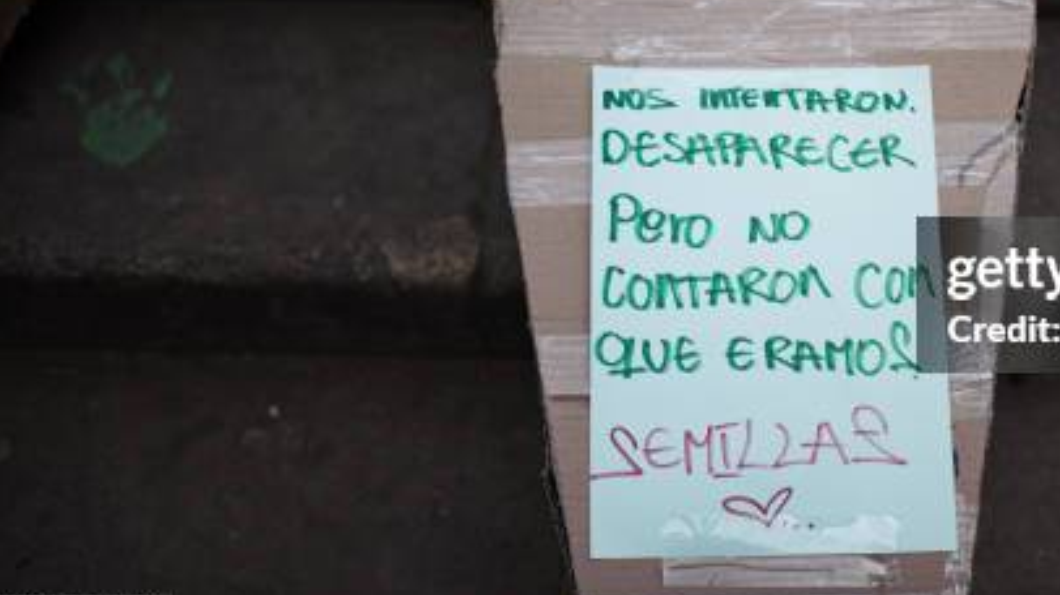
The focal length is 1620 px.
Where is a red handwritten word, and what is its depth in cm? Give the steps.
Position in the image: (748, 447)
Endpoints: (591, 473), (888, 437)
Size in pixels = √((888 − 591)² + (473 − 437)²) = 299 px
True size ≈ 22.4 cm
Depth = focal length × true size / size in pixels = 1620 × 22.4 / 299 = 121.4 cm
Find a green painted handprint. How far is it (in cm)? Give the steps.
Position in the image: (118, 110)
Endpoints: (110, 56), (129, 163)
Size in pixels = √((129 − 110)² + (163 − 56)²) = 109 px
True size ≈ 10.9 cm
Depth = focal length × true size / size in pixels = 1620 × 10.9 / 109 = 162.0 cm
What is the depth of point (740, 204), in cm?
125.9
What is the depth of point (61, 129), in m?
1.613
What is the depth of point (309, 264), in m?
1.532
